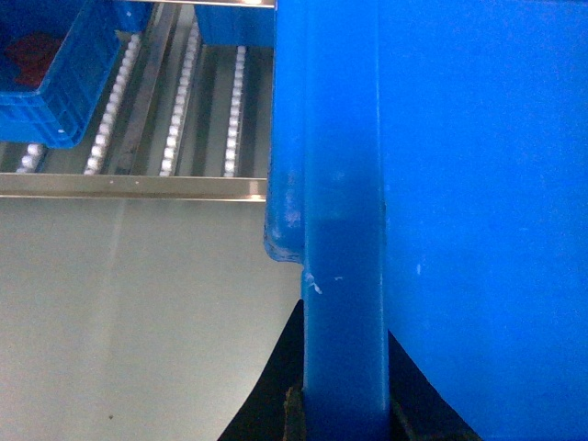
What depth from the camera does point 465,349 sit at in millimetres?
224

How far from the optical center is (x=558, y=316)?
0.764 ft

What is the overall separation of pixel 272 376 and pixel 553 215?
0.245 metres

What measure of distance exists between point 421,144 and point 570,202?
0.346 ft

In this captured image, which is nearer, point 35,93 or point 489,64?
point 489,64

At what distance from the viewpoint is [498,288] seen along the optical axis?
0.231m

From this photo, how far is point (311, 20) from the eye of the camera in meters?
0.079

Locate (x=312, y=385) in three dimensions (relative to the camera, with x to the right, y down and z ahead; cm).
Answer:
(0.2, 2.9, 6.8)

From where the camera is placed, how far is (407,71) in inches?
9.82

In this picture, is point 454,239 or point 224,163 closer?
point 454,239

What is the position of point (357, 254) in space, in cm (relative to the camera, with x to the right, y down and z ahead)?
(1.0, 0.5, 6.7)

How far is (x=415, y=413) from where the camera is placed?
65 mm

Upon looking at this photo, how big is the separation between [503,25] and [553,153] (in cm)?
9.9

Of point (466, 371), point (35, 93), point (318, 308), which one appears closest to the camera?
point (318, 308)

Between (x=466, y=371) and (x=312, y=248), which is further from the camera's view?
(x=466, y=371)

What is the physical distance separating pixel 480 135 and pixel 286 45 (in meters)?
0.200

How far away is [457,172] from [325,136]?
196 millimetres

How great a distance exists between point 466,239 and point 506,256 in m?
0.029

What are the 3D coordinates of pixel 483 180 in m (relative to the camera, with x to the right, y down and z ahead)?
(0.118, -0.032, 0.242)

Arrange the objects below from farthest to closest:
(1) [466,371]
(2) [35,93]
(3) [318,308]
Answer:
(2) [35,93]
(1) [466,371]
(3) [318,308]

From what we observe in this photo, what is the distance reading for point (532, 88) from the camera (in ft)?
0.837

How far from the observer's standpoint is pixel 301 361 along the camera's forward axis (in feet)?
0.239

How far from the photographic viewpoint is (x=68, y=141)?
35.77 inches
